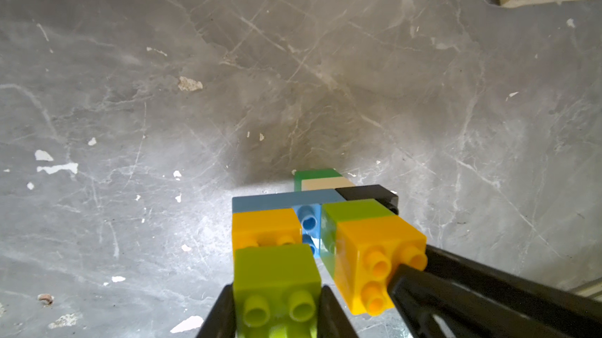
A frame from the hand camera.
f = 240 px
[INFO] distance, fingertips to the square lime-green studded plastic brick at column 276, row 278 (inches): 0.7
